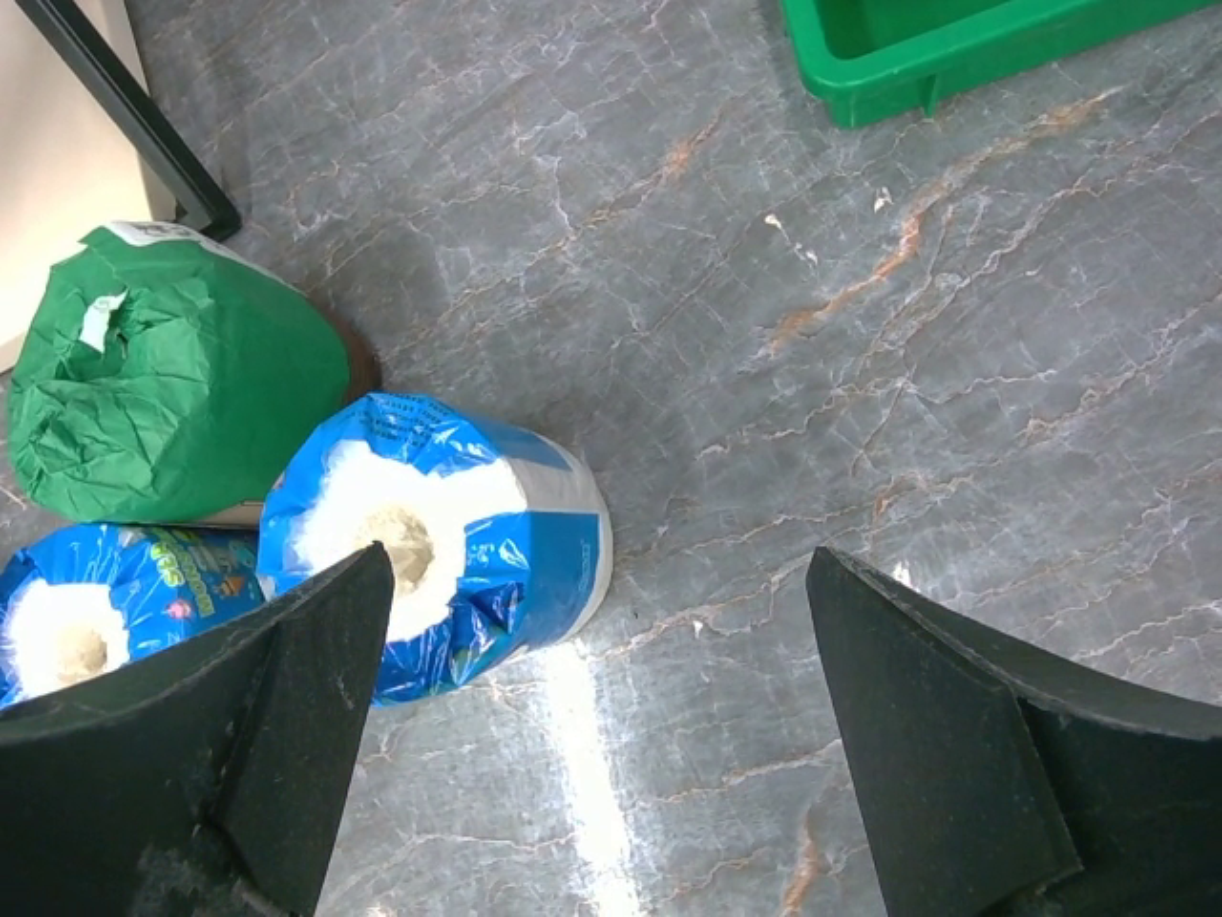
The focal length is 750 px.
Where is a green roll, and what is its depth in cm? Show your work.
Position in the image: (176, 373)
Edges: (112, 520), (234, 257)
Apparent span = sqrt((234 - 112)^2 + (520 - 257)^2) = 290 px
Physical span ≈ 11.6 cm
Distance from the camera = focal length * physical span / apparent span = 750 * 11.6 / 290 = 30.0 cm
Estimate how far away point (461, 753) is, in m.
0.360
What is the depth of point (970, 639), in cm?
9.6
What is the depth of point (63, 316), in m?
0.303
